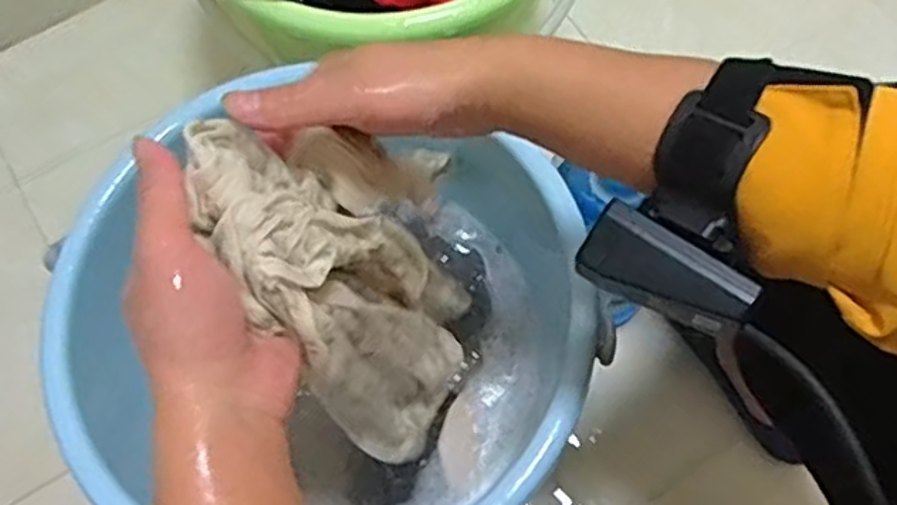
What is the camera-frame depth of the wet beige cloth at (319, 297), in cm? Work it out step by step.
Opposite edges: (190, 123), (434, 421)
Actual size parallel to the image plane ≈ 18.8 cm
Apparent size = √((434 - 190)² + (421 - 123)²) = 385 px
Focal length ≈ 830 px
Depth = focal length × actual size / apparent size = 830 × 18.8 / 385 = 40.5 cm
